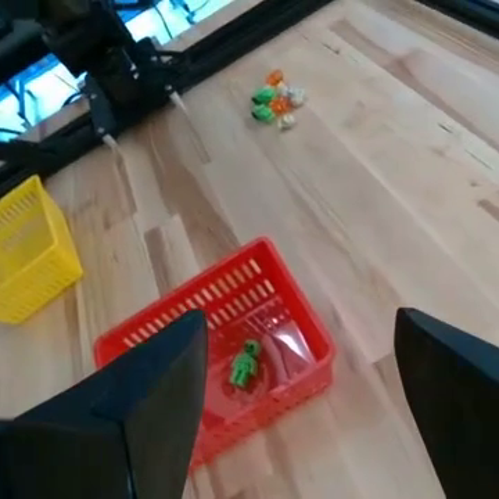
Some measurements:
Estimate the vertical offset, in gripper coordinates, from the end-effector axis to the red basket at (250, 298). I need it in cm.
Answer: Down by 10.4 centimetres.
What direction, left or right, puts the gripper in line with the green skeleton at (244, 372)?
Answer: Left.
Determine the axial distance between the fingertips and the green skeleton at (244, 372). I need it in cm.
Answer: 16.9 centimetres.
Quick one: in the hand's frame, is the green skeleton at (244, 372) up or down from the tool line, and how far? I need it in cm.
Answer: Down by 13.6 centimetres.
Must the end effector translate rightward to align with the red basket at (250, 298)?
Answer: No.
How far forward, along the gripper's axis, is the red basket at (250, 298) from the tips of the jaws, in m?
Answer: 0.219 metres.
